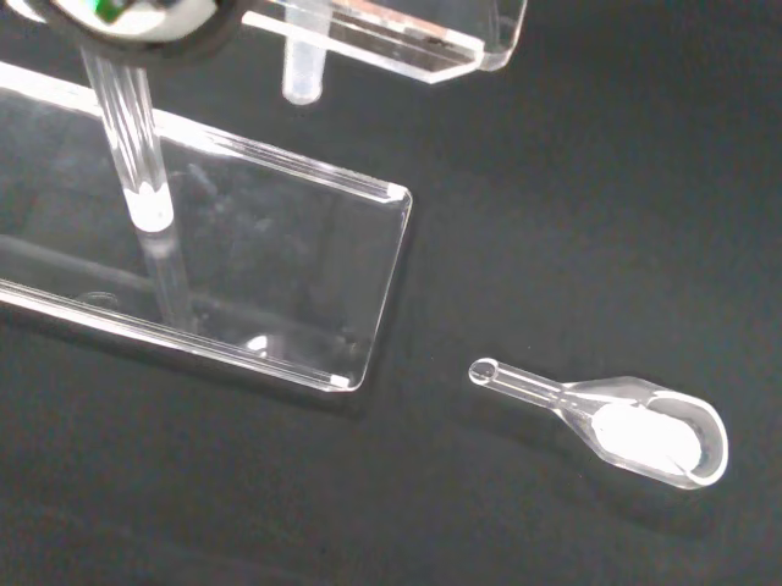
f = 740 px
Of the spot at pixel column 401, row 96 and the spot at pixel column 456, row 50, the spot at pixel column 401, row 96 is lower.
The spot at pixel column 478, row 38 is 7.3 inches above the table.
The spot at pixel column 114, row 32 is 6.8 inches above the table.
